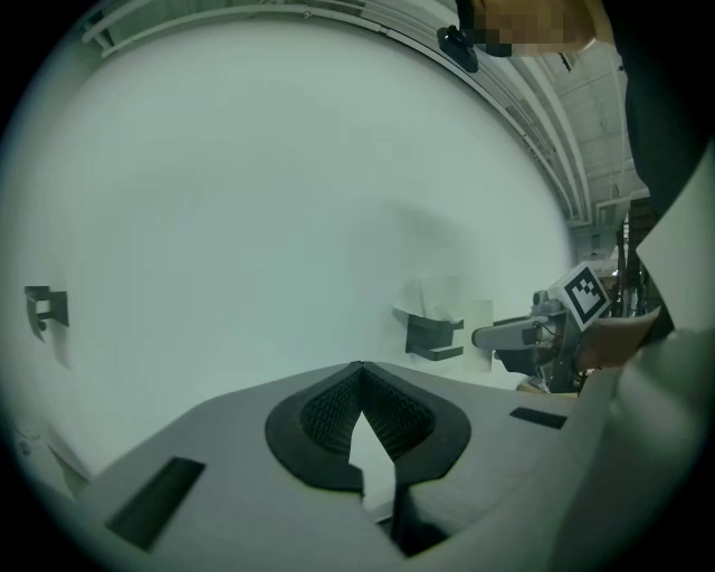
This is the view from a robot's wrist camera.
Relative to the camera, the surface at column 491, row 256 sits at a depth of 20.8 inches.
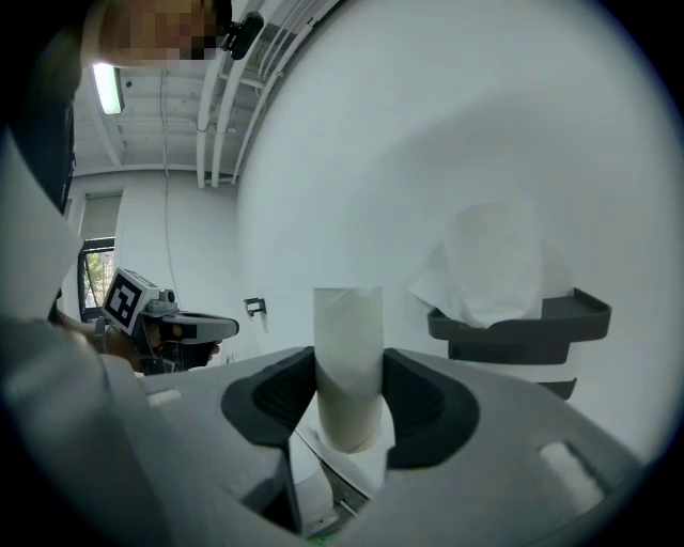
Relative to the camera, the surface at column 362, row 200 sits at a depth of 12.1 inches.
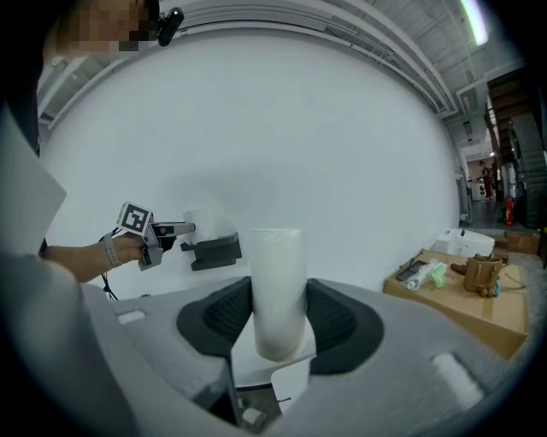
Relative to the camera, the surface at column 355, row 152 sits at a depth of 21.3 inches.
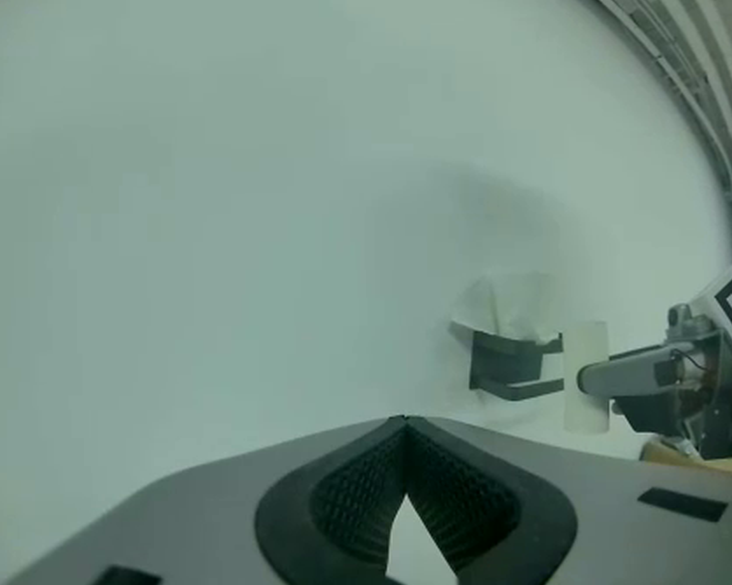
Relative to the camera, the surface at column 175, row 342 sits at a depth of 11.9 inches.
